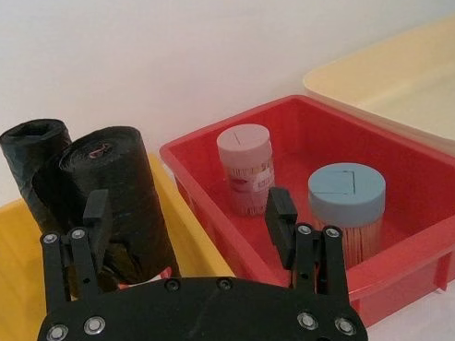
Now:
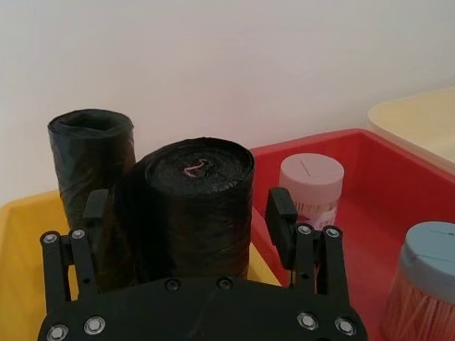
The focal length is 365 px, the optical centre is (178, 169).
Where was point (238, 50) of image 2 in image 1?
[171, 44]
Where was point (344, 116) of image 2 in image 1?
[287, 85]
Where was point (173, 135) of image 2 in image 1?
hidden
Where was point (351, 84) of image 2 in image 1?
[286, 55]
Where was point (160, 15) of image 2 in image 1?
[93, 27]
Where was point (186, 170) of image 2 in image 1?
[90, 154]
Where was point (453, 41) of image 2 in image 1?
[375, 0]
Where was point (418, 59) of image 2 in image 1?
[346, 22]
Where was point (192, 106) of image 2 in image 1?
[141, 101]
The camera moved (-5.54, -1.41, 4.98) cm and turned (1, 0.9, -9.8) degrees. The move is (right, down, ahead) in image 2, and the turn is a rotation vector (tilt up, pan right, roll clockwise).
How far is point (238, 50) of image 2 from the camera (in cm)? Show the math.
Same point in image 1: (171, 44)
Lens distortion: small
Without the rotation = (171, 44) rotated by (-1, -0.9, 9.8) degrees = (186, 51)
Parallax in x = 186 - 238 = -52 px
Pixels from centre = 186 - 178 = 8 px
Depth = (focal length · move right - pixels from centre · move ahead) / parallax = (365 · (-5.54) - 8 · 4.98) / (-52) = (-2022.1 - 39.84) / (-52) = -2061.94 / (-52) = 39.7 cm
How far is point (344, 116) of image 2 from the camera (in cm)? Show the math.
Same point in image 1: (287, 85)
Lens distortion: small
Without the rotation = (287, 85) rotated by (-1, -0.9, 9.8) degrees = (292, 111)
Parallax in x = 292 - 344 = -52 px
Pixels from centre = 292 - 178 = 114 px
Depth = (focal length · move right - pixels from centre · move ahead) / parallax = (365 · (-5.54) - 114 · 4.98) / (-52) = (-2022.1 - 567.72) / (-52) = -2589.82 / (-52) = 49.8 cm
